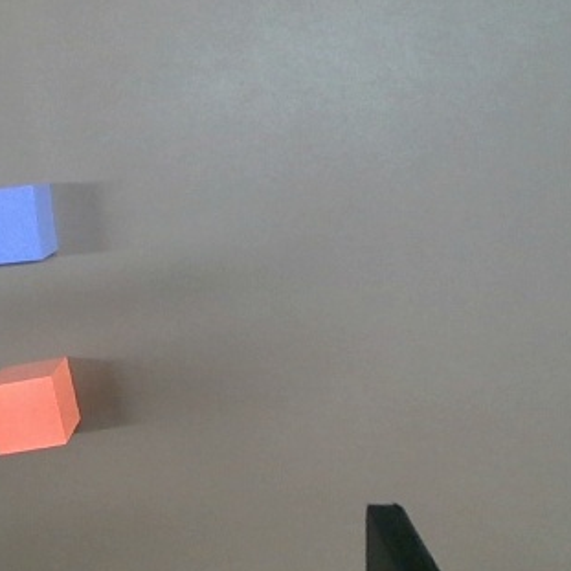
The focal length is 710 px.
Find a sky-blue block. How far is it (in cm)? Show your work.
Position in the image: (10, 228)
Edge pixels: (4, 187), (12, 262)
Size in pixels = √((12 - 4)² + (262 - 187)²) = 75 px
Actual size ≈ 6.0 cm
Distance = focal length · actual size / size in pixels = 710 · 6.0 / 75 = 56.8 cm
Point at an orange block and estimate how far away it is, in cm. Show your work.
Position in the image: (30, 403)
Edge pixels: (22, 366), (39, 449)
Size in pixels = √((39 - 22)² + (449 - 366)²) = 85 px
Actual size ≈ 7.2 cm
Distance = focal length · actual size / size in pixels = 710 · 7.2 / 85 = 60.1 cm
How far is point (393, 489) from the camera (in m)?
0.658
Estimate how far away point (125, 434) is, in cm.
65.8
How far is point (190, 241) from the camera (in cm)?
63.0
